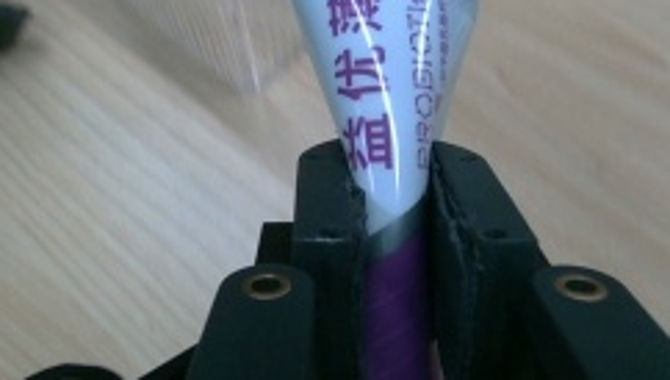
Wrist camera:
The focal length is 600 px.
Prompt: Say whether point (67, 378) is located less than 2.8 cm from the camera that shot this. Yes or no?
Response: No

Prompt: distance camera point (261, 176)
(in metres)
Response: Roughly 0.239 m

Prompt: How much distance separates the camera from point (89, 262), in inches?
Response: Roughly 8.8 in

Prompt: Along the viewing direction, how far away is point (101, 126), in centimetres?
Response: Roughly 24.8 cm

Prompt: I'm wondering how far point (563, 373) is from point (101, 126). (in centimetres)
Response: Roughly 22.6 cm

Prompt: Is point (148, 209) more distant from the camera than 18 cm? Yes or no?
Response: Yes

